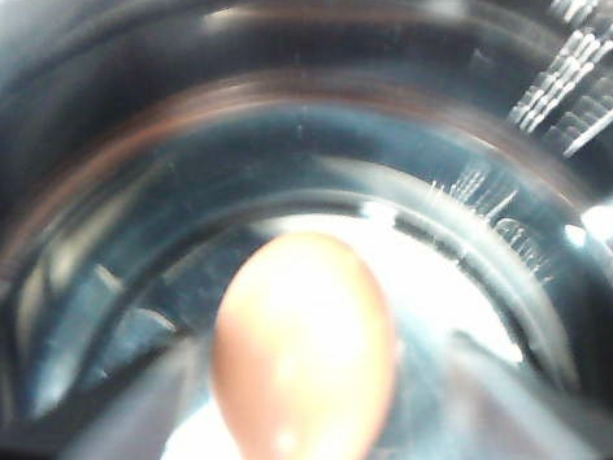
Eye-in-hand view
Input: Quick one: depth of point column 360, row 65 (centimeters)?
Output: 14.7 cm.
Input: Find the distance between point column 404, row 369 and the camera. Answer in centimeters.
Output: 18.1 cm.
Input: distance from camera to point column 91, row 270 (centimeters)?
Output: 17.5 cm.
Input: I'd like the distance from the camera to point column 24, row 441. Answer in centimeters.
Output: 8.0 cm.
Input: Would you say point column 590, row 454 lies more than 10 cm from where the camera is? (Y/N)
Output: N.
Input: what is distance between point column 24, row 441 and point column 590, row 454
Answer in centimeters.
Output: 7.6 cm.
